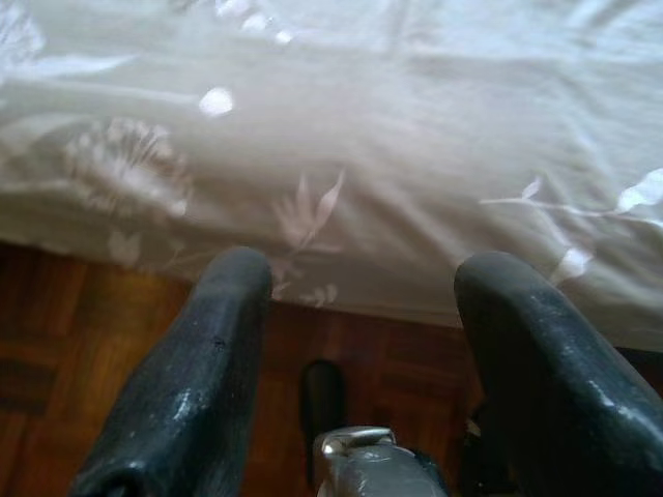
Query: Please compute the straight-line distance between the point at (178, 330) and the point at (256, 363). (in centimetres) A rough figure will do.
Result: about 2 centimeters
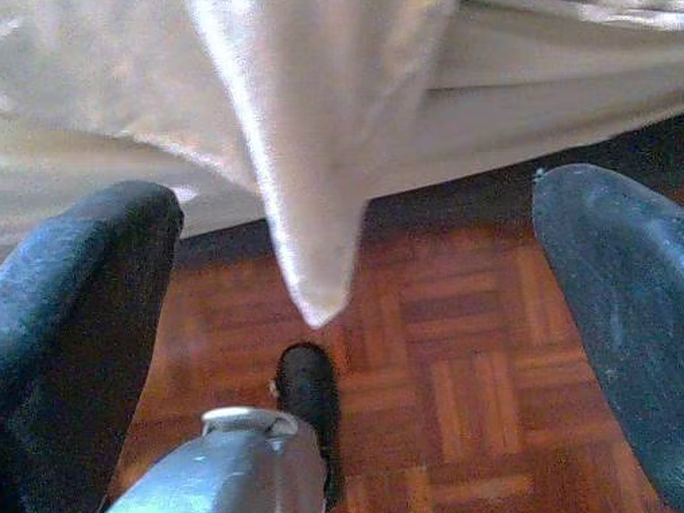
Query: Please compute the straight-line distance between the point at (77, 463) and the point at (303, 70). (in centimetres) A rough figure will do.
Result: about 12 centimeters
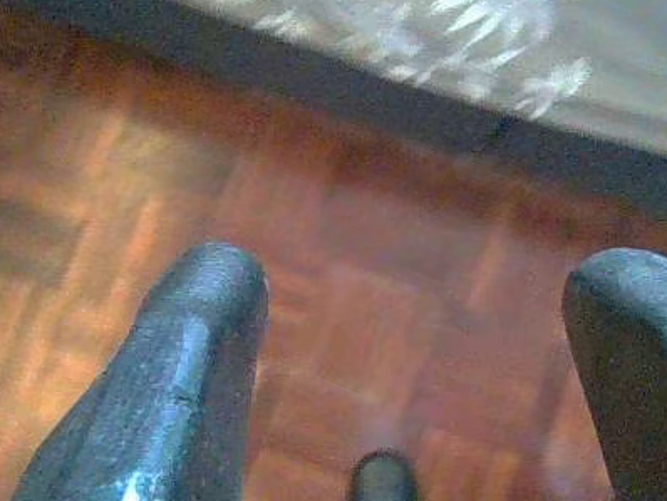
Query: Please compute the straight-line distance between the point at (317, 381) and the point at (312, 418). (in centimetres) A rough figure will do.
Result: about 4 centimeters
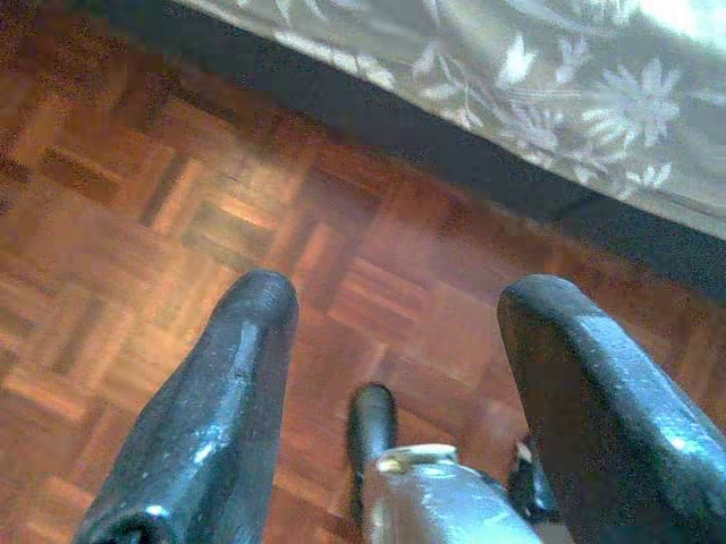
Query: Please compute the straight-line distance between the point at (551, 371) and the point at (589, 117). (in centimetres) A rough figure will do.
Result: about 43 centimeters
